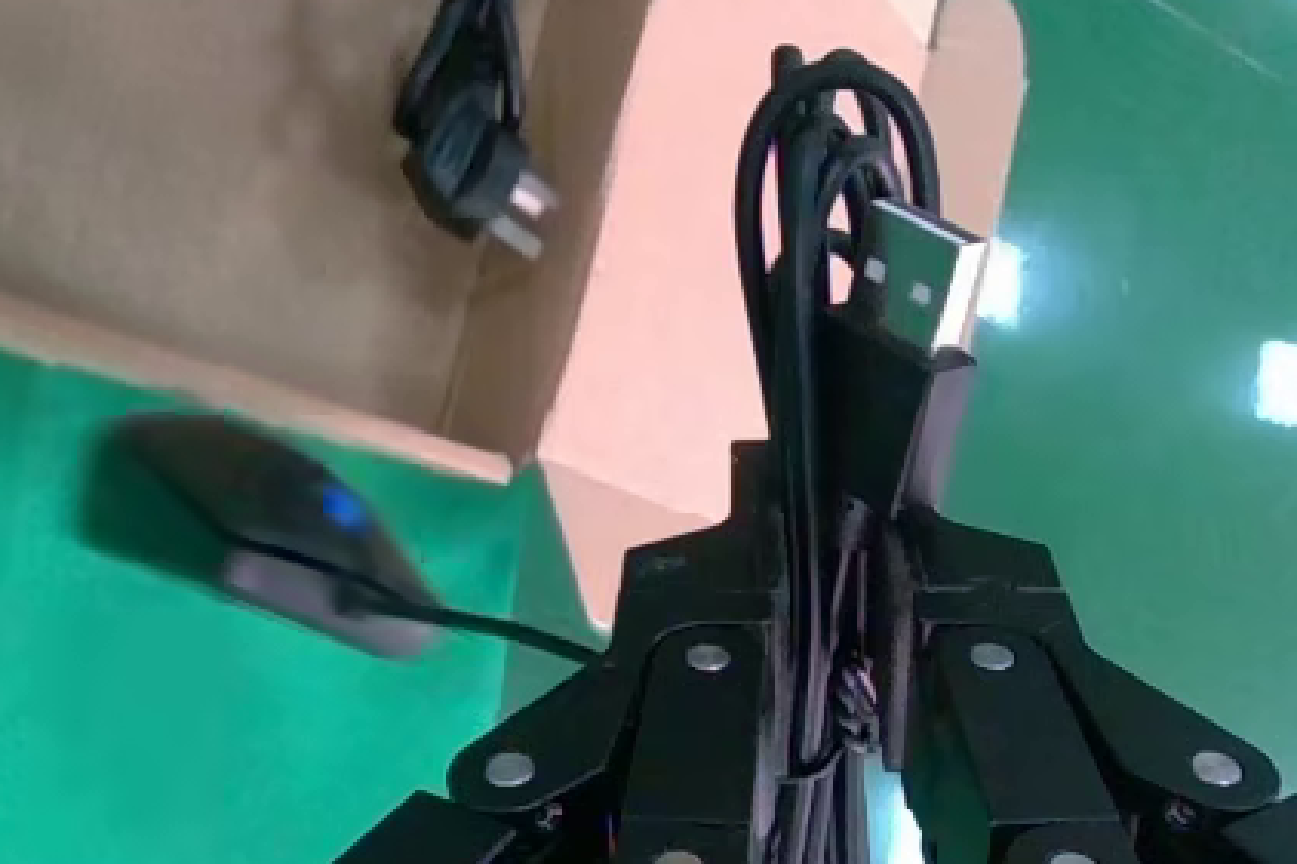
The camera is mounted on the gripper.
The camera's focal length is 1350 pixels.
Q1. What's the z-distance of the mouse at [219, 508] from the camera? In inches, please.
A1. 14.4 in

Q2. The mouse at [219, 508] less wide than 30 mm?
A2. no

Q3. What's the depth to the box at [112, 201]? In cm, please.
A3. 34.8 cm

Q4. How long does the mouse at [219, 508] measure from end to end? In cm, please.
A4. 9.8 cm

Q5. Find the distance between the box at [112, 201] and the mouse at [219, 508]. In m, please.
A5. 0.085 m

